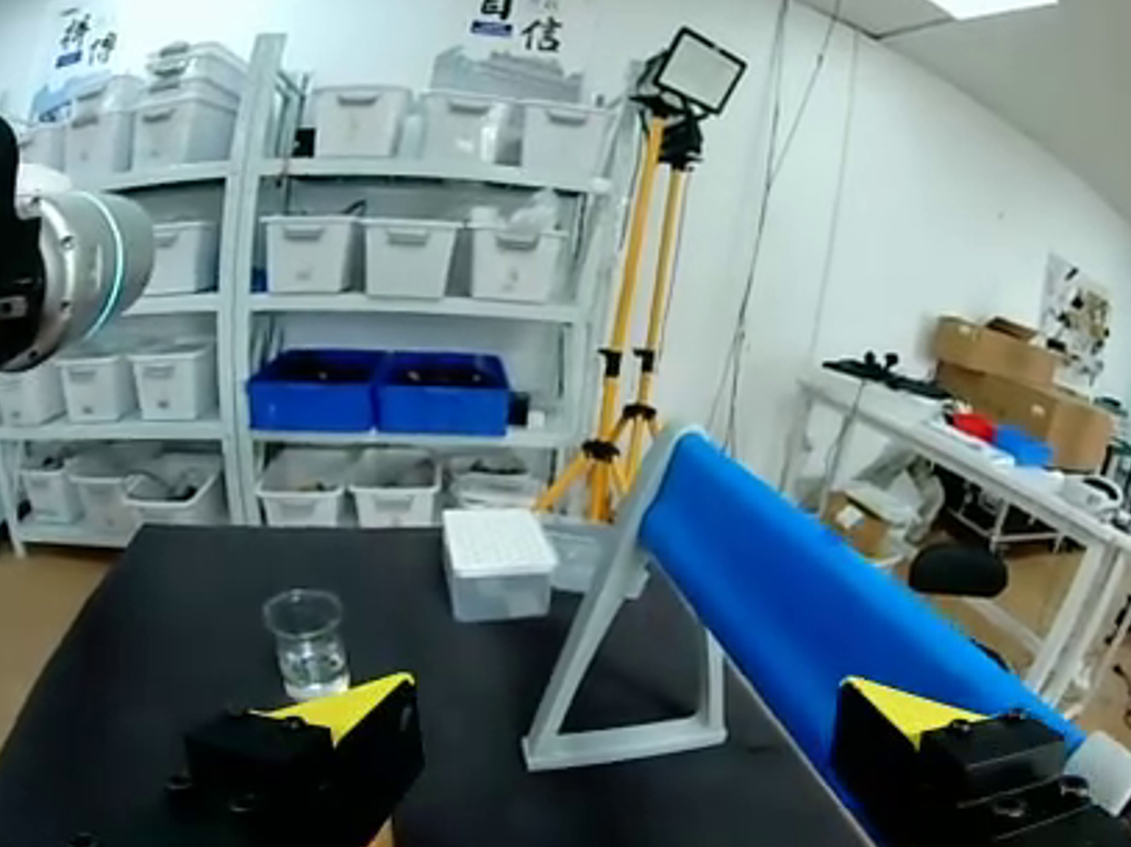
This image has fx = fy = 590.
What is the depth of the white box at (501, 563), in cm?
59.0
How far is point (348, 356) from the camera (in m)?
2.009
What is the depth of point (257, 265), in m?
1.507
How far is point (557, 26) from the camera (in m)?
1.824
